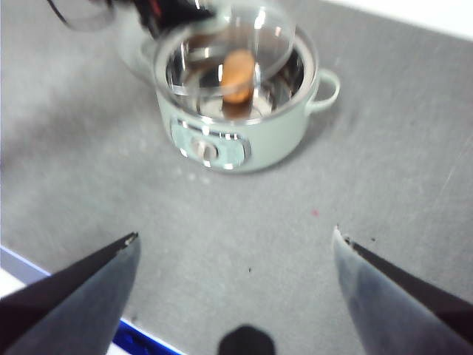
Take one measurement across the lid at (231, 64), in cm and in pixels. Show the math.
Actual size ≈ 12.3 cm
Edge pixels: (206, 21), (245, 88)
Size in the image = √((245 − 206)² + (88 − 21)²) = 78 px
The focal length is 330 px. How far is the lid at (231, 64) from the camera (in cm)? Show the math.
Depth = focal length × actual size ÷ size in the image = 330 × 12.3 ÷ 78 = 52.0 cm
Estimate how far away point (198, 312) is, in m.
0.436
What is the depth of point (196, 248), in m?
0.480
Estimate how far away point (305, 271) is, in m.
0.463
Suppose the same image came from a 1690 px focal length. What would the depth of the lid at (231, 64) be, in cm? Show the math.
Depth = focal length × actual size ÷ size in the image = 1690 × 12.3 ÷ 78 = 266.5 cm
